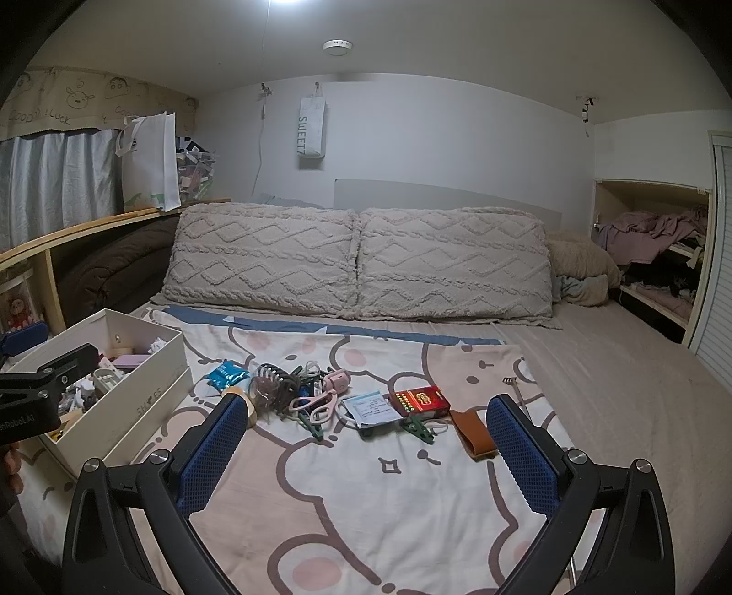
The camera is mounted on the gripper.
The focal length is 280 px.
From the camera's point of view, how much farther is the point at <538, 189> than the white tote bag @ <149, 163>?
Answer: ~18.4 in
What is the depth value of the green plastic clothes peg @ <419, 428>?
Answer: ~15.0 in
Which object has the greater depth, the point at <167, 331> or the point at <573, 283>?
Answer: The point at <573, 283>
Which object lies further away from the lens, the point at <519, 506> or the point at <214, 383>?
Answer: The point at <214, 383>
